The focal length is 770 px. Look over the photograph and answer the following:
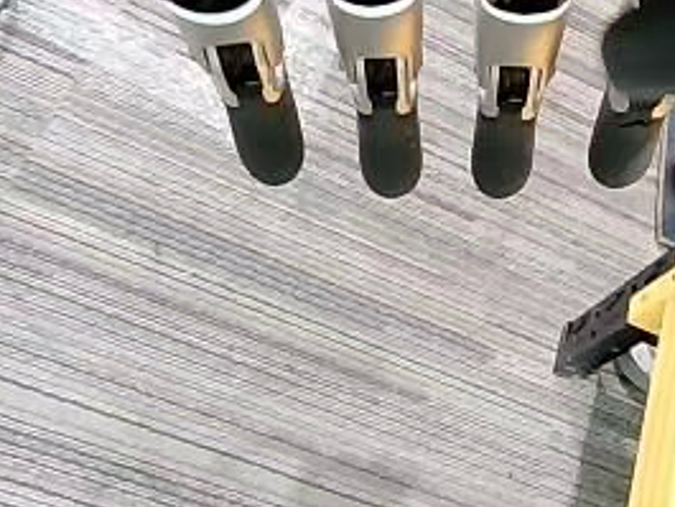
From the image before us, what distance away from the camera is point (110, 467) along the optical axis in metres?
0.56

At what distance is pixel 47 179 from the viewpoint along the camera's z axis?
64.2cm

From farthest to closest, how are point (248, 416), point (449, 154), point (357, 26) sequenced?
1. point (449, 154)
2. point (248, 416)
3. point (357, 26)

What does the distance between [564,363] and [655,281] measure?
0.12m

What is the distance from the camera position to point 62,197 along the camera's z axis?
2.093 ft

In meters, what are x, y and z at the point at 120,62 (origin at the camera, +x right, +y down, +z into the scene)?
(-0.173, -0.156, 0.691)

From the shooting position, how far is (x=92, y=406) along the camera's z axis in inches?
22.50

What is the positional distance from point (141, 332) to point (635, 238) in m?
0.46

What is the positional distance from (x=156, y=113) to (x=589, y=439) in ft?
1.48

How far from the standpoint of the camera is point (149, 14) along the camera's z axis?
71.9 cm

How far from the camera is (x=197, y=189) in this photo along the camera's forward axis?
655mm

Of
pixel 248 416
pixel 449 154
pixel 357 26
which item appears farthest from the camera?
pixel 449 154

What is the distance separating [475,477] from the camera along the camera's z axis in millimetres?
595

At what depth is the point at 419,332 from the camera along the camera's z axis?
25.04 inches

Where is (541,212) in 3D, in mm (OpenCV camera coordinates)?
(193, -40, 717)

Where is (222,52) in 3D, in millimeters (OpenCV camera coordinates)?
(-20, -37, 152)

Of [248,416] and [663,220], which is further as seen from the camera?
[663,220]

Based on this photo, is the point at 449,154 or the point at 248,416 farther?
the point at 449,154

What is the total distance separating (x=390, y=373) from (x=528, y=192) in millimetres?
233

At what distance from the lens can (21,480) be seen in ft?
1.80

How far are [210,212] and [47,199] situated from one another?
117 millimetres

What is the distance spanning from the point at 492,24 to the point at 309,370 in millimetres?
476
